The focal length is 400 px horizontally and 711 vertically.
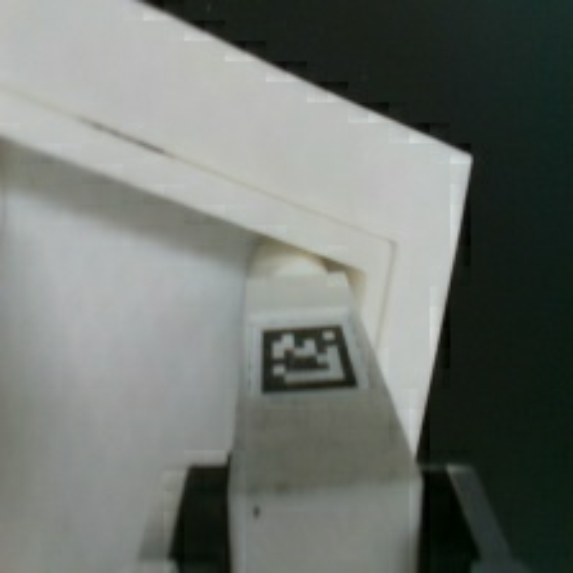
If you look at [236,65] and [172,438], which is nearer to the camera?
[236,65]

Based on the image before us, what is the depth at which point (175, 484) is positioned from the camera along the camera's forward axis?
0.079m

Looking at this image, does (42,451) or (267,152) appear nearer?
(267,152)

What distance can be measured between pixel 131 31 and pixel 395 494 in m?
0.093

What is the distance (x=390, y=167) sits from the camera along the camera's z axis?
0.125 meters

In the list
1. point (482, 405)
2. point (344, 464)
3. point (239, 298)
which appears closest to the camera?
point (344, 464)

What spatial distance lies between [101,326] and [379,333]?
10.0 centimetres

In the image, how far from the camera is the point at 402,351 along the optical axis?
0.447 feet

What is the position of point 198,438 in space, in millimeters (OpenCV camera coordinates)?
(-37, 35, 161)

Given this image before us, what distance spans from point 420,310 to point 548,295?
0.257 ft

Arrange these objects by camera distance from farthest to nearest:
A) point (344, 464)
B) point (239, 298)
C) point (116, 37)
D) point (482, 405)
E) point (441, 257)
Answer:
point (482, 405) > point (239, 298) > point (441, 257) > point (116, 37) > point (344, 464)

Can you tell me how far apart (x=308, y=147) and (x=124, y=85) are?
0.171 ft

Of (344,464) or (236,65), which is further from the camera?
(236,65)

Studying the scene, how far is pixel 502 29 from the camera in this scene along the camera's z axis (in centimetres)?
15.2

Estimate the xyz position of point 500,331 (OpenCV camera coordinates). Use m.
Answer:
(0.089, 0.012, 0.173)

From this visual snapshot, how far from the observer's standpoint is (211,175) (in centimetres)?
11.8

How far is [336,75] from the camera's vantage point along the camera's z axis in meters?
0.146

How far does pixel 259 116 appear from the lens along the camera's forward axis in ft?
0.384

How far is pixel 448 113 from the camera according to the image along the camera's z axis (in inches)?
6.08

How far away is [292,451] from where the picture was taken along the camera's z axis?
71mm

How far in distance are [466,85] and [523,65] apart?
0.023m

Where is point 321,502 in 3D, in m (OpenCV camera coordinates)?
(0.005, 0.020, 0.066)
